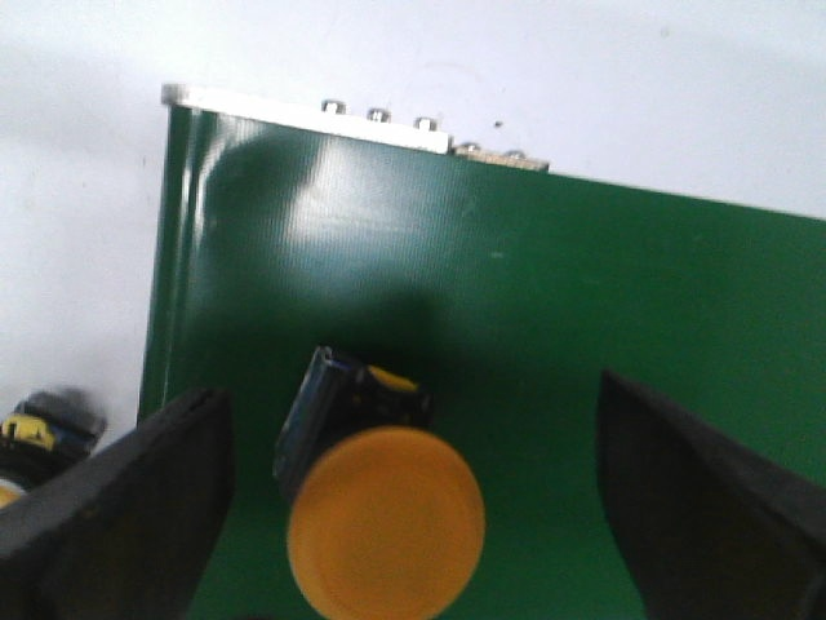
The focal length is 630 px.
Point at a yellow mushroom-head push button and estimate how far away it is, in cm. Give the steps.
Location: (385, 536)
Endpoints: (289, 523), (484, 523)
Apparent span = 484 - 289 = 195 px
Real span: about 3.9 cm
Depth = focal length * real span / apparent span = 630 * 3.9 / 195 = 12.6 cm
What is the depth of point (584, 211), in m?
0.20
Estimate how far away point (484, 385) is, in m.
0.20
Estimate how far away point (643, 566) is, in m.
0.10
